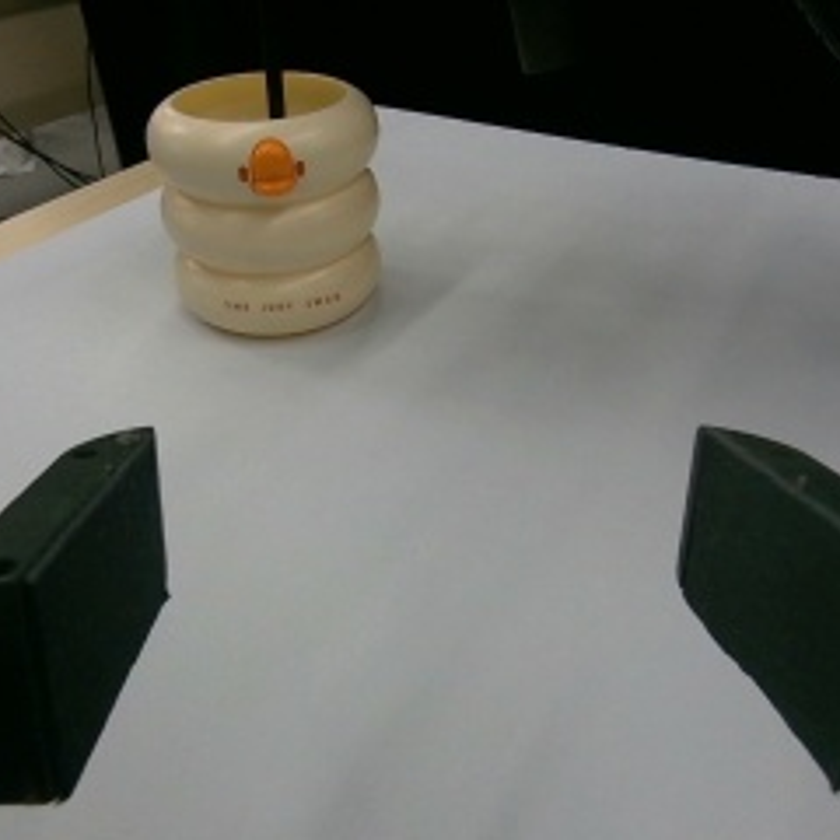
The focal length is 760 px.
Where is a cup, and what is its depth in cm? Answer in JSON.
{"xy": [267, 180], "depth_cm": 30.4}
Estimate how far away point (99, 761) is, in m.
0.20
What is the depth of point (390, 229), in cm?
45.5
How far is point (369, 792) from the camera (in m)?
0.19
